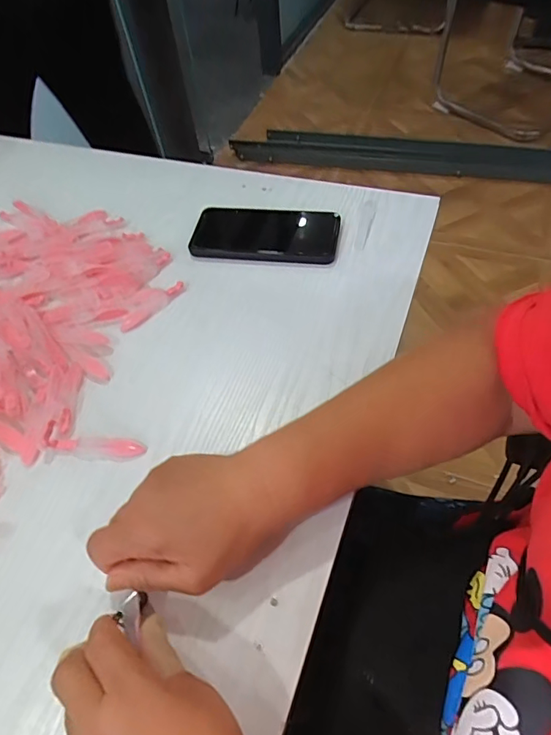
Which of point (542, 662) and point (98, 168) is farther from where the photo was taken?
point (98, 168)

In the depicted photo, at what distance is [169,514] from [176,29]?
2143 mm

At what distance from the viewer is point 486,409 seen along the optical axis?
12.30 inches

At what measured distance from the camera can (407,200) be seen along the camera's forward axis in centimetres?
52.0

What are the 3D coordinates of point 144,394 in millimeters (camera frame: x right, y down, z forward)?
(-116, 24, 413)

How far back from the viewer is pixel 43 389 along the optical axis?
1.372 ft

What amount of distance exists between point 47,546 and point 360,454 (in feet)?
0.789

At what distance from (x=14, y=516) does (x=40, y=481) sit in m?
0.030

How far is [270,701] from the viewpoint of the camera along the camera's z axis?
277 mm

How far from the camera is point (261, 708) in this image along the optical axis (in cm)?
27.5

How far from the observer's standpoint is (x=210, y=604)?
1.022ft

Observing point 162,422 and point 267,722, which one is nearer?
point 267,722

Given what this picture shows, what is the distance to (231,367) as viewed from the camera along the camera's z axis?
0.417 m

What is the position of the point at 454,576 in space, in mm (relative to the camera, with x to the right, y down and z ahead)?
(136, 158, 354)

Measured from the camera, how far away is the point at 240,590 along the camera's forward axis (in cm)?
31.5

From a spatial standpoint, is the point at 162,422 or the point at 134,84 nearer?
the point at 162,422

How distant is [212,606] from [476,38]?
2037mm

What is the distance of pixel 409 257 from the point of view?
0.460 meters

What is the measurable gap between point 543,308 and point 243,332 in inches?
9.73

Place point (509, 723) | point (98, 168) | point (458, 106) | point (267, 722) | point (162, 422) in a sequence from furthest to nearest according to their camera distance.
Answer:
point (458, 106) → point (98, 168) → point (162, 422) → point (267, 722) → point (509, 723)

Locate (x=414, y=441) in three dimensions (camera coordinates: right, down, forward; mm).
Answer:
(93, 50, 313)

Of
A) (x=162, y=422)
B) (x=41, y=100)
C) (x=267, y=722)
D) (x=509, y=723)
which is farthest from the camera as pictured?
(x=41, y=100)

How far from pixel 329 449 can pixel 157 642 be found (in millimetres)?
155
